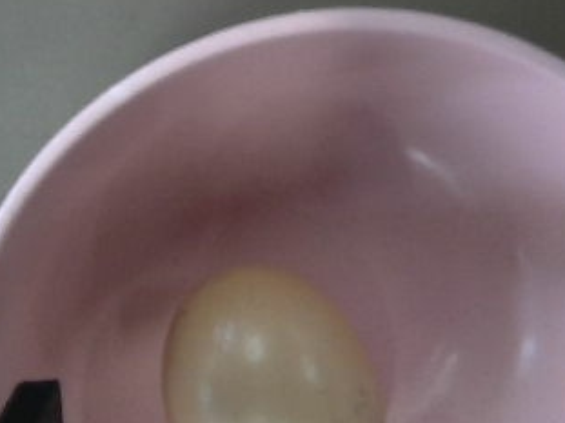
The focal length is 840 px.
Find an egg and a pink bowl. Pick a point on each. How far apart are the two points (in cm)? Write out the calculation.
Egg: at (271, 387), depth ≈ 16.5 cm
Pink bowl: at (509, 238), depth ≈ 18.2 cm
Difference across the image ≈ 5.8 cm
Depth difference = 18.2 − 16.5 = 1.7 cm
Distance = √(difference across the image² + depth difference²) = √(5.8² + 1.7²) = 6.0 cm
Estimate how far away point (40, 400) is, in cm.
13.7
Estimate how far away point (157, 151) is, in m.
0.164
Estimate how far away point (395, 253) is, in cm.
19.0
